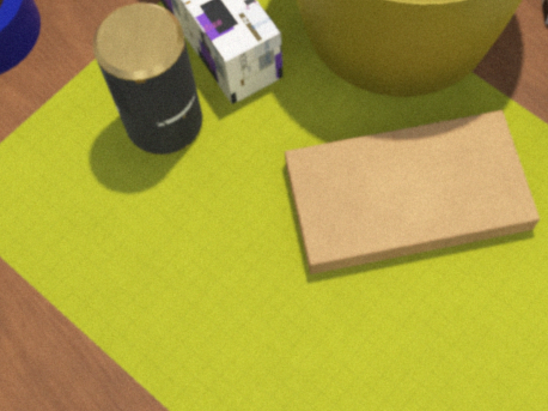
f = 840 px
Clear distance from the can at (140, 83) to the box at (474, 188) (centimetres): 7.8
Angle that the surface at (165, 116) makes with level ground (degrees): 90
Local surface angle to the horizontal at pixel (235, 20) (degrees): 0
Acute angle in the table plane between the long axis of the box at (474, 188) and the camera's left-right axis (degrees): 11
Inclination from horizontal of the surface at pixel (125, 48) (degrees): 0
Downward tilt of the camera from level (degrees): 66
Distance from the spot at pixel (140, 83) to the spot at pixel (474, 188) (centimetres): 27.1
